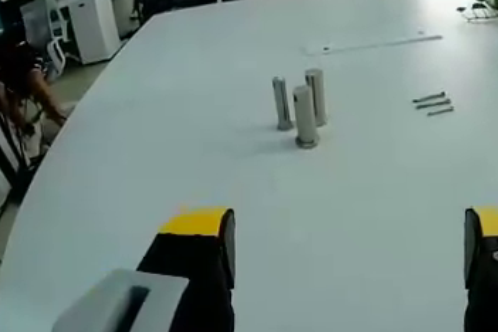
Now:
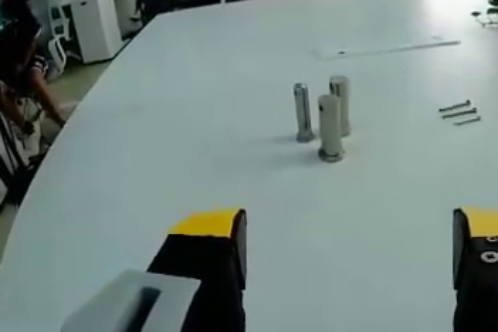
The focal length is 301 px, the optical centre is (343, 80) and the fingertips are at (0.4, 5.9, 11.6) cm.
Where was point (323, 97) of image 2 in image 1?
[297, 89]
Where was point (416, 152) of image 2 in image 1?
[390, 140]
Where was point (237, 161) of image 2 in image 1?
[224, 151]
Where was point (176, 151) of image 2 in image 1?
[169, 143]
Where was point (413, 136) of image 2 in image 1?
[390, 127]
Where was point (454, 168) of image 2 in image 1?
[426, 155]
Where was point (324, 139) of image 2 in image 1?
[300, 128]
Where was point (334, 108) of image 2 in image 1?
[307, 98]
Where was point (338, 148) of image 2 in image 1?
[313, 136]
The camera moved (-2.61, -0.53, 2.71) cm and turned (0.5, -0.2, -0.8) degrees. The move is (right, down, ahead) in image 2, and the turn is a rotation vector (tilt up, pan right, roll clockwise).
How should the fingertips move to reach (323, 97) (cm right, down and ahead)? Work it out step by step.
In image 1: (297, 89)
Lens distortion: small
With the camera's turn undone = (297, 89) rotated by (-0.5, 0.2, 0.8) degrees = (298, 91)
Parallax in x = 298 - 323 = -25 px
Pixels from centre = 298 - 343 = -45 px
Depth = (focal length * move right - pixels from centre * move ahead) / parallax = (301 * (-2.61) - (-45) * 2.71) / (-25) = (-785.61 - (-121.95)) / (-25) = -663.66 / (-25) = 26.5 cm
Right of the camera = (x - centre x) * depth / focal length = (323 - 343) * 26.5 / 301 = -1.8 cm
Down from the camera = (y - centre y) * depth / focal length = (97 - 80) * 26.5 / 301 = 1.5 cm
Offset = (right, down, depth) - fingertips = (-1.8, 1.5, 26.5) - (0.4, 5.9, 11.6) = (-2.2, -4.4, 14.9) cm
Between the fingers? no
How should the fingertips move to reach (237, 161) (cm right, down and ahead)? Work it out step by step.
In image 1: (224, 151)
Lens distortion: too large to triangulate
Depth by eye: about 28.3 cm
Right of the camera: about -10.7 cm
Down from the camera: about 8.1 cm
Offset = (right, down, depth) - fingertips = (-10.7, 8.1, 28.3) - (0.4, 5.9, 11.6) = (-11.1, 2.2, 16.7) cm
Between the fingers? no
